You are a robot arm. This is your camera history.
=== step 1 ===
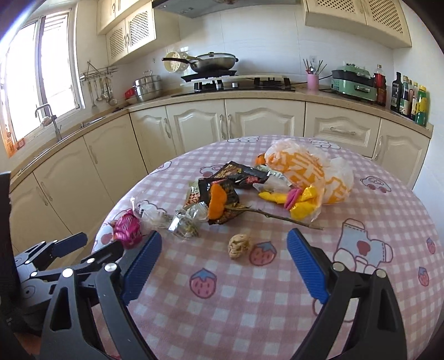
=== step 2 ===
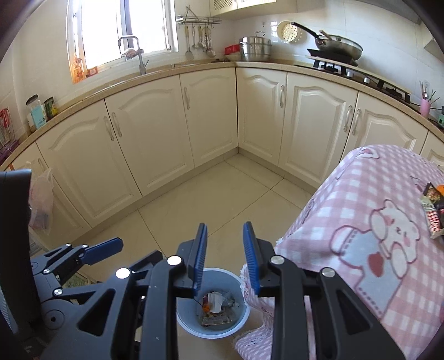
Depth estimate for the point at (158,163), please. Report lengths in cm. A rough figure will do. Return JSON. {"answer_cm": 101}
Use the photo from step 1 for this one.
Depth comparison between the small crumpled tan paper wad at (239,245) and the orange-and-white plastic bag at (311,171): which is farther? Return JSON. {"answer": "orange-and-white plastic bag"}
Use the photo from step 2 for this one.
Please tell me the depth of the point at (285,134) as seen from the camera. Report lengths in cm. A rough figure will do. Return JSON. {"answer_cm": 102}
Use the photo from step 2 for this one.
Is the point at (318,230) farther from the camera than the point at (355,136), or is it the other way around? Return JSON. {"answer": "point at (355,136)"}
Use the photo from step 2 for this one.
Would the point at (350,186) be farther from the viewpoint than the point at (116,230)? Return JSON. {"answer": false}
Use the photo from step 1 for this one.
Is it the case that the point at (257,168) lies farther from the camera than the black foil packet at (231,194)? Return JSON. {"answer": true}
